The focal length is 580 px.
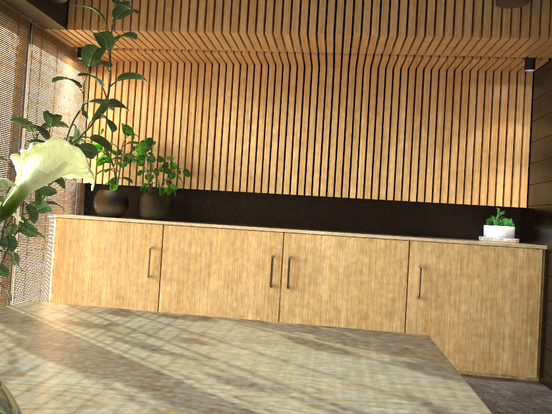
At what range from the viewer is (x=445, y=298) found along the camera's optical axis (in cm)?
567

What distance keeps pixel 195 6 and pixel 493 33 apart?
2686mm

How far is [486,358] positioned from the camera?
18.4ft

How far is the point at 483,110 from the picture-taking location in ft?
20.5

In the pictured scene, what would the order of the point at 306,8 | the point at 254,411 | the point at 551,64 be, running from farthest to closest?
the point at 551,64 > the point at 306,8 > the point at 254,411

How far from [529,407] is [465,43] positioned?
3.15 meters

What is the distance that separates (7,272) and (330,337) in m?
3.18

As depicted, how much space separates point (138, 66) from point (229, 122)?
1244 mm

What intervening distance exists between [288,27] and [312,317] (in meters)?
2.78

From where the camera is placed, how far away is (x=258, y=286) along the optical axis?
5.84m

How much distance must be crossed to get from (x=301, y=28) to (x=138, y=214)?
9.60 ft

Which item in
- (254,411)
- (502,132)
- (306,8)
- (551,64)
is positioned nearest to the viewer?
(254,411)

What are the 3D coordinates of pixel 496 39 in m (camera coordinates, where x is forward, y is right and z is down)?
(5.21, 1.94, -1.47)

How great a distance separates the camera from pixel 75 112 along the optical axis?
6388 millimetres

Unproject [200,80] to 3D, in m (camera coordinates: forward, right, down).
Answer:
(6.56, -0.85, -1.43)

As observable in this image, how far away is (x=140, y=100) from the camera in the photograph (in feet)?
21.7

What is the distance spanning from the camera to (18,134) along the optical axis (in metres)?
5.26

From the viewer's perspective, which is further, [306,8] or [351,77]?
[351,77]

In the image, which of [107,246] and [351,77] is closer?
[107,246]

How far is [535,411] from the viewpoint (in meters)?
4.65

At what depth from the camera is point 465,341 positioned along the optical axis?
564 centimetres

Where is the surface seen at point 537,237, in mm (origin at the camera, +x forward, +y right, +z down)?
(5854, 2563, 300)

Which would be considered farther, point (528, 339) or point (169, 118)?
point (169, 118)
